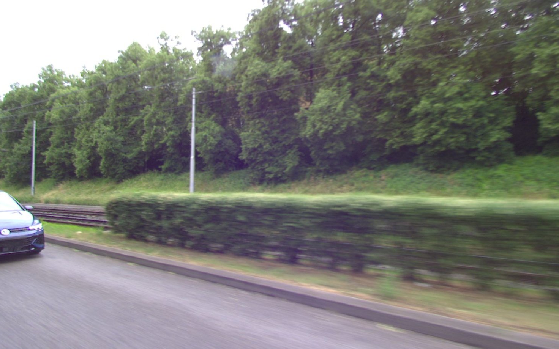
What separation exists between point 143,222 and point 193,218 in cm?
225

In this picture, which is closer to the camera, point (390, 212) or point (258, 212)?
point (390, 212)

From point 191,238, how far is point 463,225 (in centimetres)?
585

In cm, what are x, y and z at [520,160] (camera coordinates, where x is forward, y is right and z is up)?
(2451, 1475, 80)

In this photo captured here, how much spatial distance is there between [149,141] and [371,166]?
77.6 feet

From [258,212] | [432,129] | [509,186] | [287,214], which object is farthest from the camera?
[432,129]

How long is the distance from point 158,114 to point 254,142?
1472 cm

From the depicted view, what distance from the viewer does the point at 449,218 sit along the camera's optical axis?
17.4 ft

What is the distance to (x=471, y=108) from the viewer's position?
2439 centimetres

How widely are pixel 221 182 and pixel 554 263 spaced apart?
31.0 m

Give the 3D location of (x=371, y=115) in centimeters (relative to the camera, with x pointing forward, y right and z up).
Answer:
(2919, 684, 432)

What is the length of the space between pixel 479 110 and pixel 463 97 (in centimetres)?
129

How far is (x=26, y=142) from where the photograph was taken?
5353 cm

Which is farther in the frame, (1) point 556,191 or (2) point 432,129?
(2) point 432,129

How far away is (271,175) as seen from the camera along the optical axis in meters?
31.1

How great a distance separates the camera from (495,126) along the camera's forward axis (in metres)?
25.1

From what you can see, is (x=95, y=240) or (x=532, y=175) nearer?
(x=95, y=240)

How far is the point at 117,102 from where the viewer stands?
44.7 metres

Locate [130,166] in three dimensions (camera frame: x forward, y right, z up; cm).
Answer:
(4333, -1755, 92)

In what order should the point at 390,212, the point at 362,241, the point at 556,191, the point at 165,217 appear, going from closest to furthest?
the point at 390,212
the point at 362,241
the point at 165,217
the point at 556,191

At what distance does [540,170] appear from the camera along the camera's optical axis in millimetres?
23200

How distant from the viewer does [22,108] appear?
54679mm

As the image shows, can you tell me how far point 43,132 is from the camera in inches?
2146
